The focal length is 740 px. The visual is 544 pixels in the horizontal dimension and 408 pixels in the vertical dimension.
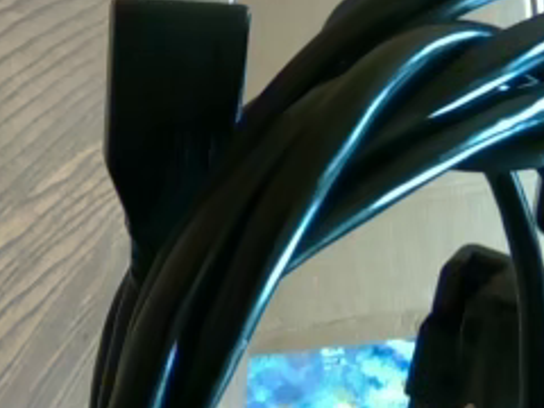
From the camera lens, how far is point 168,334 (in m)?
0.08

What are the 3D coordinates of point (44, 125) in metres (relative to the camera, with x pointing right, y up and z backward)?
(-0.111, 0.038, -0.348)

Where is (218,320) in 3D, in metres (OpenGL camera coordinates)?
(-0.006, -0.013, -0.082)

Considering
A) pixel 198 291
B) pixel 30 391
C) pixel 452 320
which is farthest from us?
pixel 30 391

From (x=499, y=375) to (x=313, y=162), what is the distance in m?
0.13

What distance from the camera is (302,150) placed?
8.6 centimetres

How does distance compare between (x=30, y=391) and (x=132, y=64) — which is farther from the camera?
(x=30, y=391)

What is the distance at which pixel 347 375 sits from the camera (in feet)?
3.74

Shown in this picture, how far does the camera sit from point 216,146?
9.5cm

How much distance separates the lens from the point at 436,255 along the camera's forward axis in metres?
1.07

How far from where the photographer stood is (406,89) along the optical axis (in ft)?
0.31

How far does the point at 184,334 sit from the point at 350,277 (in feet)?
3.33

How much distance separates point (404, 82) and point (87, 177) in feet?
1.10

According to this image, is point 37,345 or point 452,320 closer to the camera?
point 452,320

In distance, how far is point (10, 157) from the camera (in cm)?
30.0

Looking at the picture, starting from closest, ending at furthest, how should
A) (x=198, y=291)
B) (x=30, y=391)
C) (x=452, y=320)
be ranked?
(x=198, y=291) → (x=452, y=320) → (x=30, y=391)

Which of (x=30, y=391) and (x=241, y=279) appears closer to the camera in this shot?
(x=241, y=279)

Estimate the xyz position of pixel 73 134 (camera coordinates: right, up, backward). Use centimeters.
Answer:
(-10.9, 3.8, -39.4)

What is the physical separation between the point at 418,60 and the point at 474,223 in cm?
99.6

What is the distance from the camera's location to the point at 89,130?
16.77 inches

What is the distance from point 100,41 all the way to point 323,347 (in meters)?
0.74

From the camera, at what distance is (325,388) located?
45.03 inches

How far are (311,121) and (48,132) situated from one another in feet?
0.96
